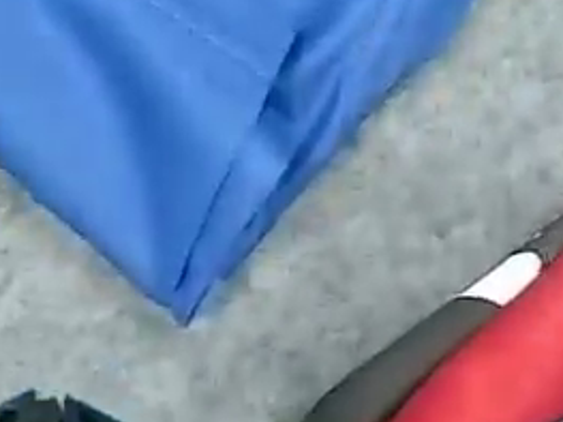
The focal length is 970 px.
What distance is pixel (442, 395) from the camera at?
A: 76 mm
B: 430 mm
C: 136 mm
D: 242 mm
D

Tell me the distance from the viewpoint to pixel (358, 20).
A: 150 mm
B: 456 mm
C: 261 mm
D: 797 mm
C

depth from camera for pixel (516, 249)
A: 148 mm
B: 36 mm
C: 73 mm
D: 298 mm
D

